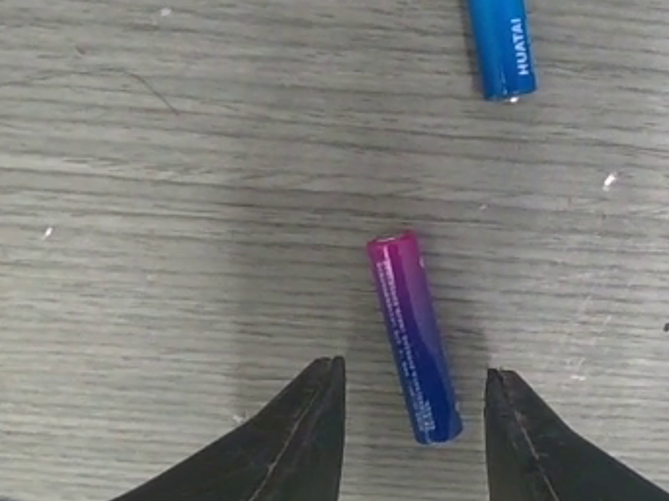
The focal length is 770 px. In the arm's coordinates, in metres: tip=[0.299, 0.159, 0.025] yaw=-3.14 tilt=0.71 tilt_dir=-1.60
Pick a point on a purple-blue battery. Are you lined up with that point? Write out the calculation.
Purple-blue battery: at (408, 310)
Going straight down, the gripper lands at: (411, 382)
Gap right in the picture ≈ -0.001 m
Gap up in the picture ≈ 0.014 m
Picture right, in the arm's axes = (cos(yaw), sin(yaw)) = (cos(-3.14), sin(-3.14)) = (-1.000, -0.002)
Picture up, in the arm's axes = (-sin(yaw), cos(yaw)) = (0.002, -1.000)
Move = gap right · picture right + gap up · picture up = -0.001 · (-1.000, -0.002) + 0.014 · (0.002, -1.000) = (0.001, -0.014) m
Goal = tip + move = (0.299, 0.159) + (0.001, -0.014) = (0.300, 0.145) m
Distance to move = √(0.001² + (-0.014)²) = 0.014 m
Lined up (within 0.02 m)? 0.014 < 0.02, so yes
